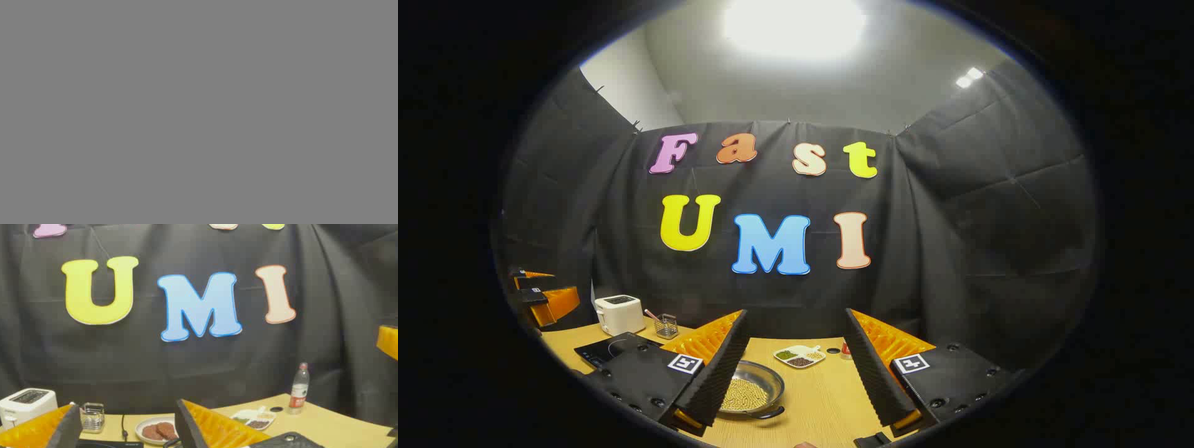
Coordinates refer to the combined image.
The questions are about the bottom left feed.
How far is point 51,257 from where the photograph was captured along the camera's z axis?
31.70 inches

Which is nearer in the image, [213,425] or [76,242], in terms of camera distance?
[213,425]

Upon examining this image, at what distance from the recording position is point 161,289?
0.95 meters

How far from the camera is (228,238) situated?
1.04m

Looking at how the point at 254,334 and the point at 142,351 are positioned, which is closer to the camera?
the point at 142,351

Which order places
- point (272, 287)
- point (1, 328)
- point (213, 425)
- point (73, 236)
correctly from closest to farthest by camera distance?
1. point (213, 425)
2. point (1, 328)
3. point (73, 236)
4. point (272, 287)

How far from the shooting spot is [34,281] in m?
0.78

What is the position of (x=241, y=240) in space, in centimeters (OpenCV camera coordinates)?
(25.3, -54.3, 106.3)

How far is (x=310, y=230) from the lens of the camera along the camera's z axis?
44.25 inches

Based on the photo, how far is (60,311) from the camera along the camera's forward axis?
819 mm

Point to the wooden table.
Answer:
[330, 429]

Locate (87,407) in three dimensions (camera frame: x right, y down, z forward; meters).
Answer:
(-0.392, 0.329, 0.737)

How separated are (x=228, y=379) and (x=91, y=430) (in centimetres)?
63.8

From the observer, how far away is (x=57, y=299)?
0.81 m

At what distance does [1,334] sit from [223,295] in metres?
1.08

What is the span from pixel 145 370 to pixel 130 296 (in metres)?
0.37

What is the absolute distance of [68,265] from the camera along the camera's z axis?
82.7 cm

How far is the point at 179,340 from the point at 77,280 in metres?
0.55
